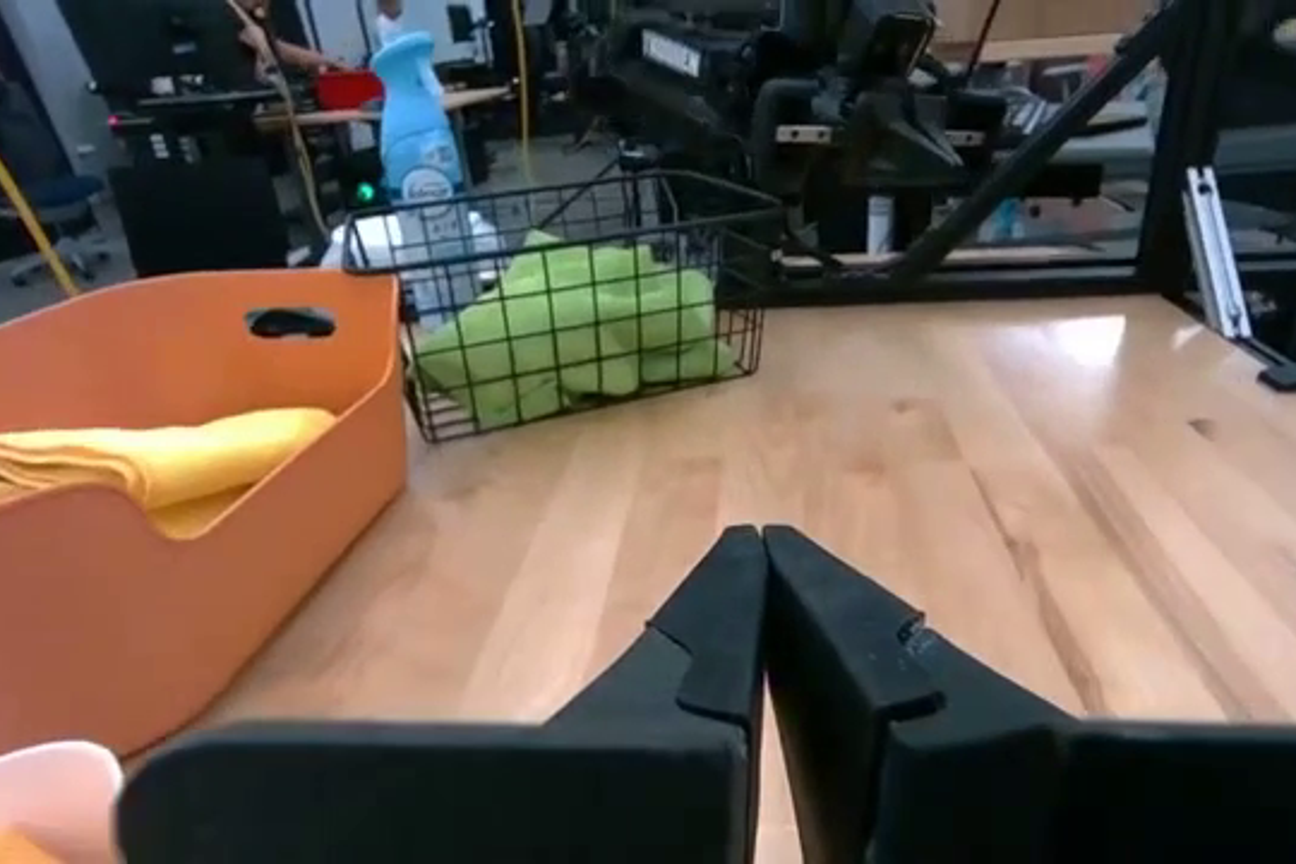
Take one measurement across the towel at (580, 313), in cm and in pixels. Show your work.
Physical span ≈ 19.6 cm
Edges: (420, 351), (710, 284)
Span in pixels = √((710 − 420)² + (351 − 284)²) = 298 px
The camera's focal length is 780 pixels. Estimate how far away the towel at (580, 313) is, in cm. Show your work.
Distance = focal length × physical span / span in pixels = 780 × 19.6 / 298 = 51.3 cm
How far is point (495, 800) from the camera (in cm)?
3.6
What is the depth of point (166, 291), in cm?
45.5
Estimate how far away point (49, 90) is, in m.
3.93
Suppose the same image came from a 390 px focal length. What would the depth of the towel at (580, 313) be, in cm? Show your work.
Distance = focal length × physical span / span in pixels = 390 × 19.6 / 298 = 25.7 cm
